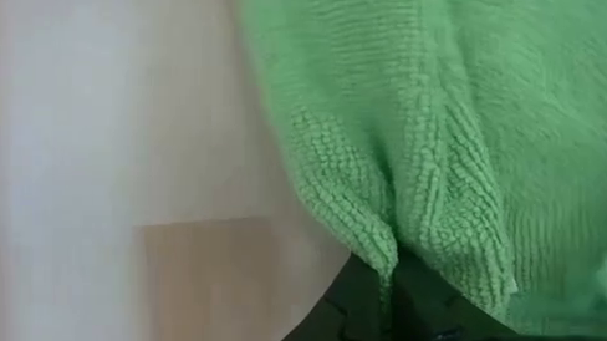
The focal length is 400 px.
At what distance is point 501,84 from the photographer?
102 mm

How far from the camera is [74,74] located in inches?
3.96

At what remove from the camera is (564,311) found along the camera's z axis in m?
0.10

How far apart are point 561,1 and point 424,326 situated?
9.4cm

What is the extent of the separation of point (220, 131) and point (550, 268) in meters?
0.09

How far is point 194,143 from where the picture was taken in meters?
0.10

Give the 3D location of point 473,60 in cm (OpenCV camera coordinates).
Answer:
(4.4, -2.8, 10.3)

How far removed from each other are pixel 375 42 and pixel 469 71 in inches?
1.03

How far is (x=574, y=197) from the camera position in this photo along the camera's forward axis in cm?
10.2

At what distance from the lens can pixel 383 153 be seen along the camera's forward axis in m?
0.10

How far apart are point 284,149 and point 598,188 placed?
84 mm

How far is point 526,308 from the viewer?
0.333 feet

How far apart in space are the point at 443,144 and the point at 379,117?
1.7 centimetres

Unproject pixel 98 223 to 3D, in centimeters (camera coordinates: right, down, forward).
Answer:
(-4.9, 1.3, 10.0)

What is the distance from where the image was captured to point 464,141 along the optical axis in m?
0.10

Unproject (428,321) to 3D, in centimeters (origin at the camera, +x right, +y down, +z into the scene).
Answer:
(2.0, 2.4, 6.2)

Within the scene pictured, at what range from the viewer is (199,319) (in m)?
0.10
